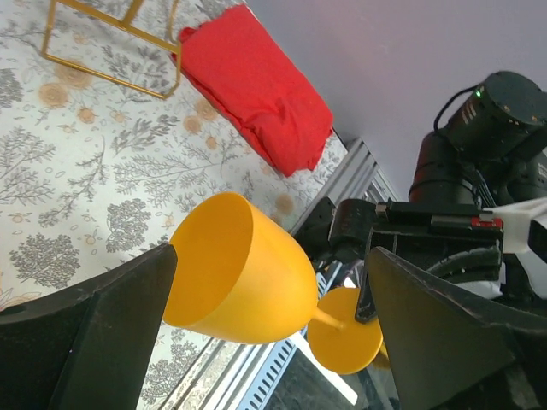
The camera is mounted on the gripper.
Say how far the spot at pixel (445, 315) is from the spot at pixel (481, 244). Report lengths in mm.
206 mm
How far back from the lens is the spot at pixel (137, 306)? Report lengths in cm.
10.8 cm
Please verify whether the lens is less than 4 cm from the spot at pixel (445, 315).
no
